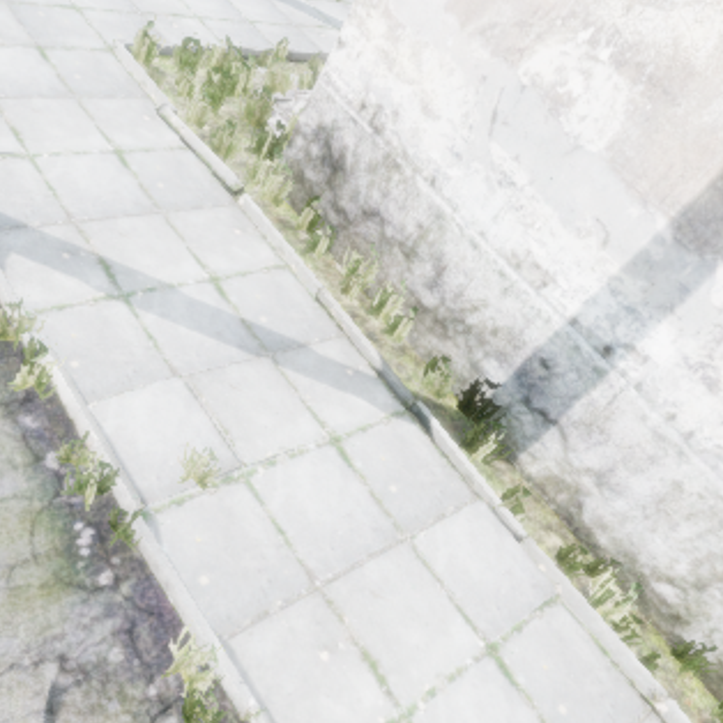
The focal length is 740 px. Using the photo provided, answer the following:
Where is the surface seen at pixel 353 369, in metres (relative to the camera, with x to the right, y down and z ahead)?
(-0.13, 0.08, 7.12)

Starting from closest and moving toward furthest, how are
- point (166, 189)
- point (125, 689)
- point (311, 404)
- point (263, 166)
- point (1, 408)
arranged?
point (125, 689), point (1, 408), point (311, 404), point (166, 189), point (263, 166)

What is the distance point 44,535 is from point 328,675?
209cm

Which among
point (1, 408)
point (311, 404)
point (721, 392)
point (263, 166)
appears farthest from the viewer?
point (263, 166)

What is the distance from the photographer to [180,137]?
27.3ft

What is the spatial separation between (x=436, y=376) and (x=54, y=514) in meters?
3.90

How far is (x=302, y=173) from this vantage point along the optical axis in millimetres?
8286

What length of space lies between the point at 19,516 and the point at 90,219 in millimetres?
3292

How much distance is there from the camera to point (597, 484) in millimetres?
6803

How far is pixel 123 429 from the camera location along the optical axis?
5.33 meters

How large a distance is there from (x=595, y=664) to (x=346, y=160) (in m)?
5.18

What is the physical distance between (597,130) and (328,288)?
9.45 feet

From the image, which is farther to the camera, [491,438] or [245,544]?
[491,438]

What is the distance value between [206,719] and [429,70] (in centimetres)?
572

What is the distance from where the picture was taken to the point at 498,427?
6842 millimetres

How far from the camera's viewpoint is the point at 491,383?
7176 millimetres

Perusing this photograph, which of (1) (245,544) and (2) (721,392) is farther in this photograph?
(2) (721,392)

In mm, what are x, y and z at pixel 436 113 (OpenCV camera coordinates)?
(621, -2262, 7050)

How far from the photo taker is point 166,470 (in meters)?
5.27

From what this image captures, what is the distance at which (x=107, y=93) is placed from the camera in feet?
27.3

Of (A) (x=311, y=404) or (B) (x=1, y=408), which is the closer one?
(B) (x=1, y=408)

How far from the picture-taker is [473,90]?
22.2ft

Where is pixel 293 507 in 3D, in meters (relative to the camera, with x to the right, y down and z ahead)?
(-0.55, 1.13, 5.67)
